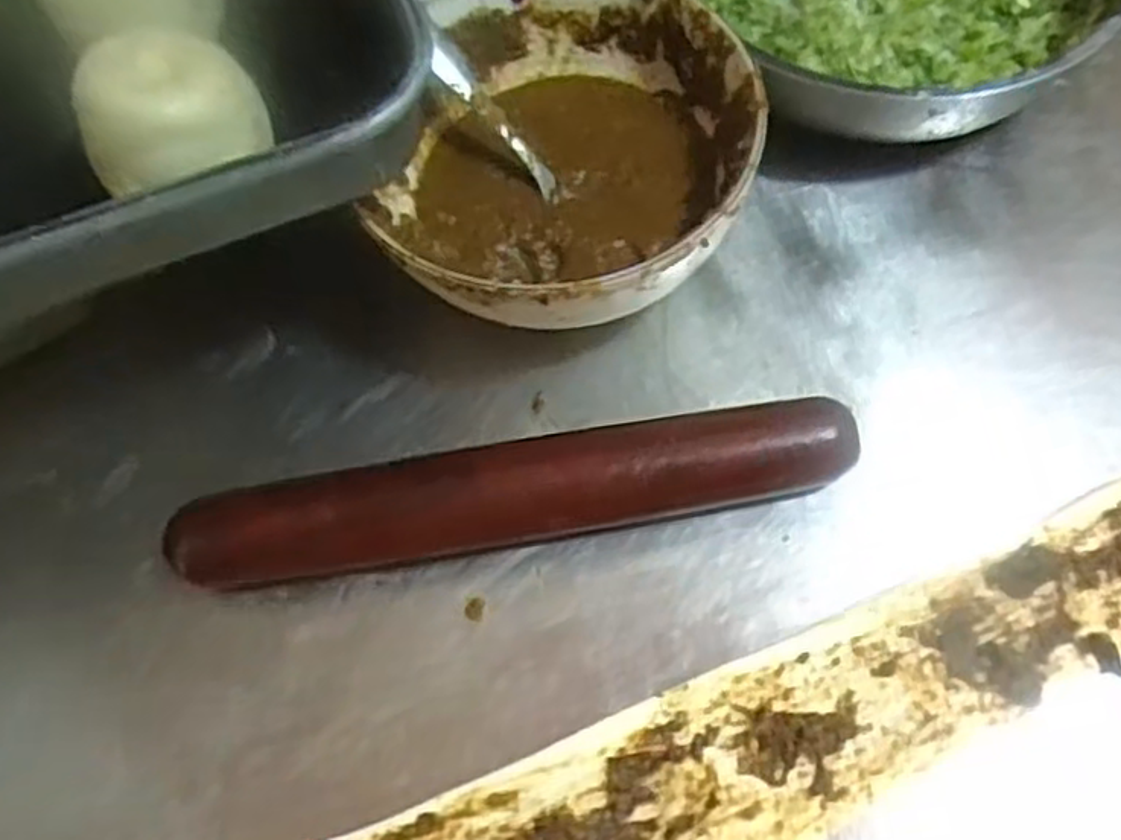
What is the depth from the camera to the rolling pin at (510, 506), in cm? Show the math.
Opposite edges: (163, 554), (858, 437)
Physical size across the line of sight ≈ 28.4 cm
Size in pixels = √((858 − 163)² + (554 − 437)²) = 705 px
Focal length ≈ 1000 px
Depth = focal length × physical size / size in pixels = 1000 × 28.4 / 705 = 40.3 cm
